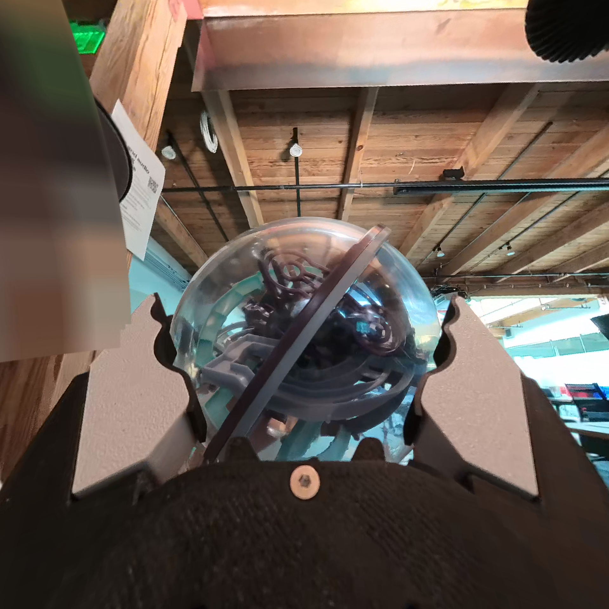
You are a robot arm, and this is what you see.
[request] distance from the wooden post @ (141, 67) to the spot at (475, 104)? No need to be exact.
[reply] It comes to 2.7 meters.
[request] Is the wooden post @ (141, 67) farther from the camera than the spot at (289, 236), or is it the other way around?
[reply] Farther: the wooden post @ (141, 67)
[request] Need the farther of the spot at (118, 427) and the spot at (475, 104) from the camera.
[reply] The more distant is the spot at (475, 104).
